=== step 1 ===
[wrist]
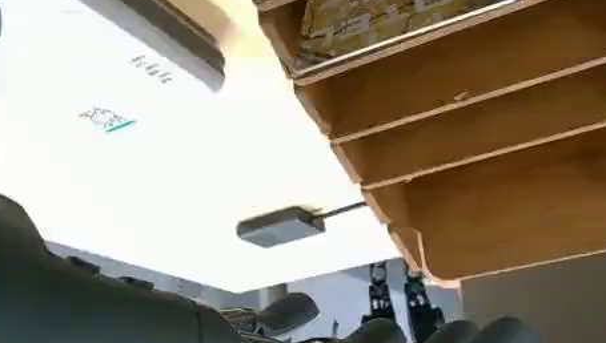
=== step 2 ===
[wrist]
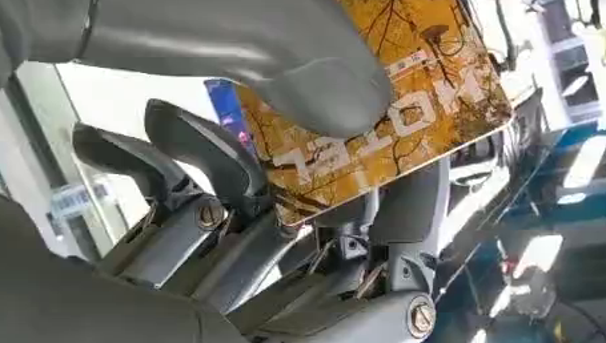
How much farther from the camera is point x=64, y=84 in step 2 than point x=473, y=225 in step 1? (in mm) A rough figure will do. 3002 millimeters.
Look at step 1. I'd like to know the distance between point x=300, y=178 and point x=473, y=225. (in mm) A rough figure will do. 248 millimeters.
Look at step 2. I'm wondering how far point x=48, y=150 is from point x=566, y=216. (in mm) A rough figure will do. 3350 millimeters.
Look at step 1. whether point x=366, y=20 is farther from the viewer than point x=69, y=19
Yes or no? No.
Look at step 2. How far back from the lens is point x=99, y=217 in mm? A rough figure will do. 3425 millimeters.
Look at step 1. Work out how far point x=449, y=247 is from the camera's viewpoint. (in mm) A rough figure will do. 243 millimeters.
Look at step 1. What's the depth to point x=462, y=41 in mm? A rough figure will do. 190 millimeters.
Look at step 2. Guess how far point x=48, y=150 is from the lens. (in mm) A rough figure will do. 3553 millimeters.
